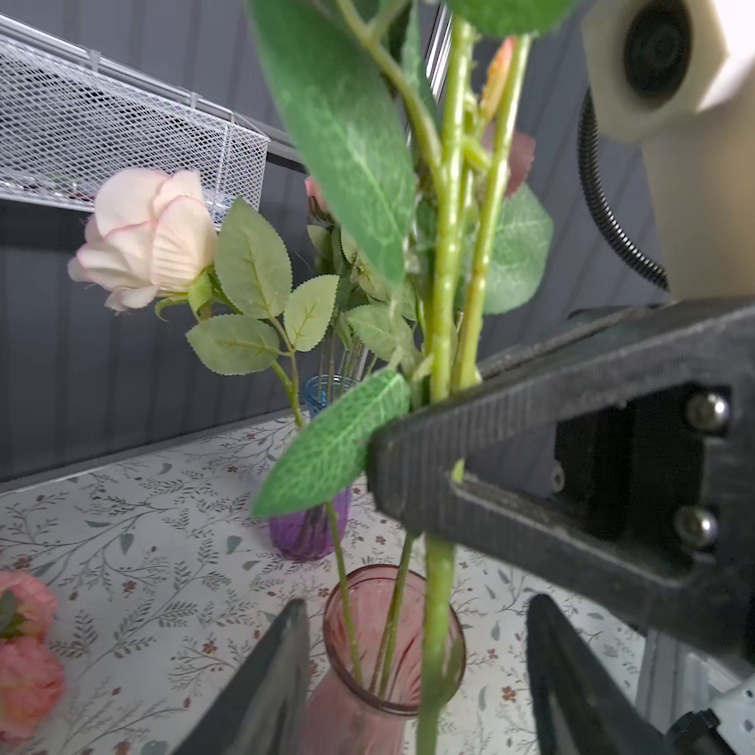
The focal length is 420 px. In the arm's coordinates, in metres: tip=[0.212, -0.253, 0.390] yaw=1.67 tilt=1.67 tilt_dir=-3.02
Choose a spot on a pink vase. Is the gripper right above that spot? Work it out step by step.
Pink vase: at (355, 721)
Where the gripper would land: (413, 623)
Offset right in the image ≈ 0.025 m (measured in the arm's xy plane; from this camera angle, the point appears left of the landing spot)
Offset up in the image ≈ 0.107 m (measured in the arm's xy plane; from this camera angle, the point appears below the landing spot)
Image right, in the arm's axes = (cos(yaw), sin(yaw)) = (cos(1.67), sin(1.67)) = (-0.099, 0.995)
Image up, in the arm's axes = (-sin(yaw), cos(yaw)) = (-0.995, -0.099)
Move = offset right · image right + offset up · image up = 0.025 · (-0.099, 0.995) + 0.107 · (-0.995, -0.099) = (-0.109, 0.014) m
Target = tip + move = (0.212, -0.253) + (-0.109, 0.014) = (0.103, -0.239) m
Length of the move = √((-0.109)² + 0.014²) = 0.110 m
Lined up (within 0.02 m)? 0.110 ≥ 0.02, so no
